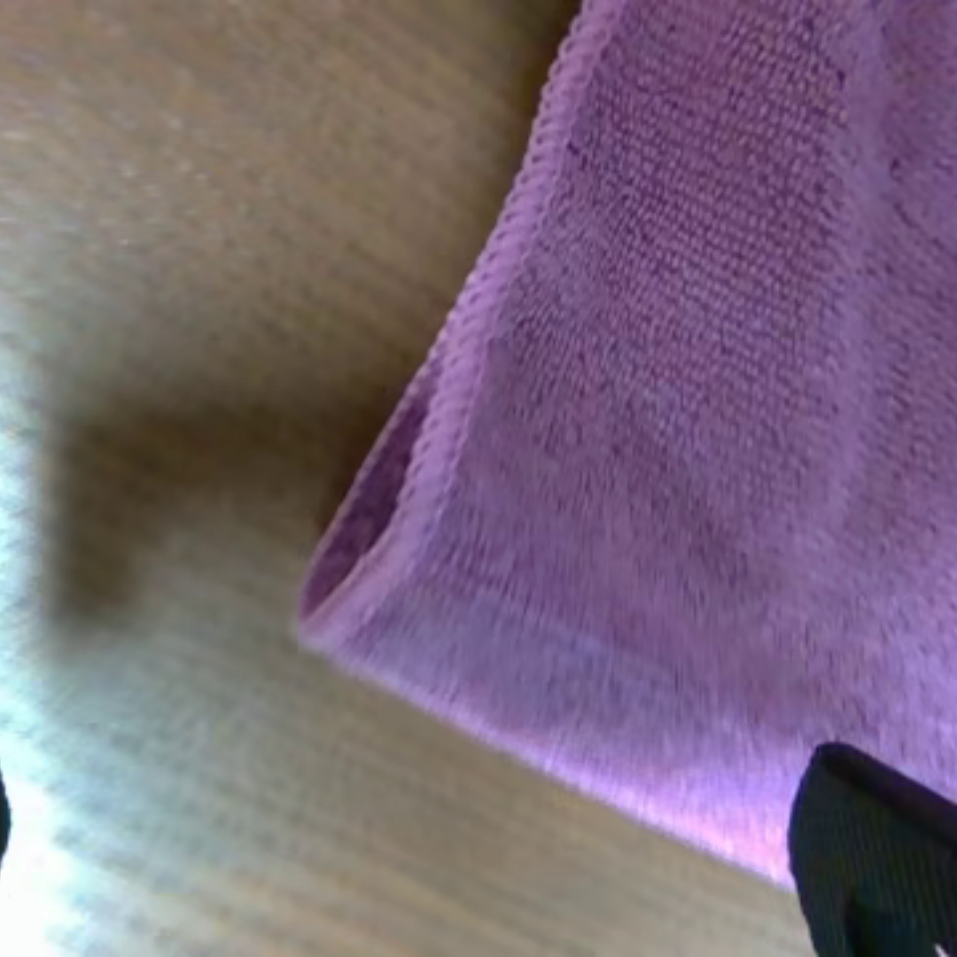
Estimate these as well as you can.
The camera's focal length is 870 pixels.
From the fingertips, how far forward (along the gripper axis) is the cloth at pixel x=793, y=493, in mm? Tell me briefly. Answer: About 44 mm, forward only.
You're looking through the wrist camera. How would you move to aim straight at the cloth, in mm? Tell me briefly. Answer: Just 61 mm to the right and 14 mm up.
